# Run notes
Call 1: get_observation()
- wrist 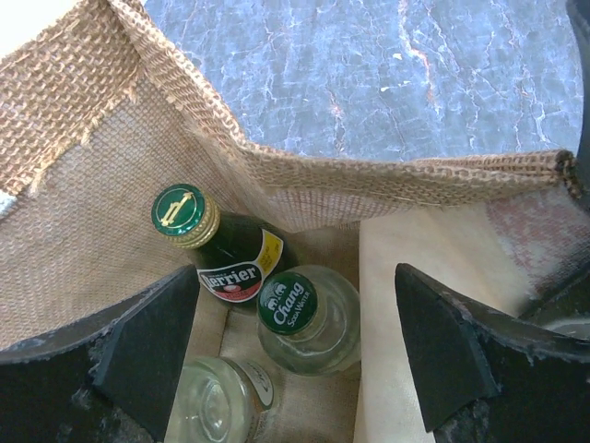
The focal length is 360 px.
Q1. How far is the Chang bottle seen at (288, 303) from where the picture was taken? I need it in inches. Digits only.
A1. 5.8

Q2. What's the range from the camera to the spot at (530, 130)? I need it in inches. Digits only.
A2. 13.3

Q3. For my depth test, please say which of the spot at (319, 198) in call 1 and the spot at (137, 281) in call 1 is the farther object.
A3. spot at (137, 281) in call 1

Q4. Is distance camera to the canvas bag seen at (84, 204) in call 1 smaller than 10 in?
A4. yes

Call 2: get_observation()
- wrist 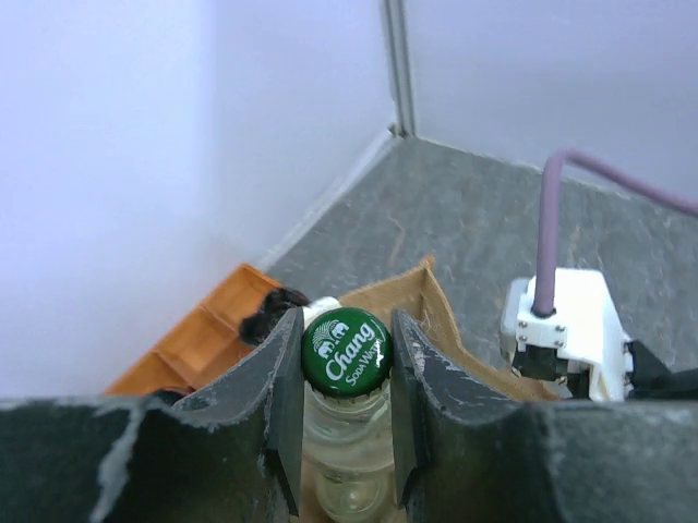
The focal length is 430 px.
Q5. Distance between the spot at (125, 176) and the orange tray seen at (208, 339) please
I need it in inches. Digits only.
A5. 10.0

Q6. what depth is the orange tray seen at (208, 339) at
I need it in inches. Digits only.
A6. 23.9

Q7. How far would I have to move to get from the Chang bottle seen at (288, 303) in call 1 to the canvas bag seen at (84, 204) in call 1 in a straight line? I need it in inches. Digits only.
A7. 3.5

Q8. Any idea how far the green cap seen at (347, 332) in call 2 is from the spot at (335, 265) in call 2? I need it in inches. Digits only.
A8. 21.3

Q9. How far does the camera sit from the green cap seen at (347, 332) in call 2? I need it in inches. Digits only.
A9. 4.9

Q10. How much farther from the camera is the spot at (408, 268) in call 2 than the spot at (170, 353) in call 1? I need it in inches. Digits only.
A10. 20.6

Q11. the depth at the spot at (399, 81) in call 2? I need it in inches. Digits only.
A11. 31.3

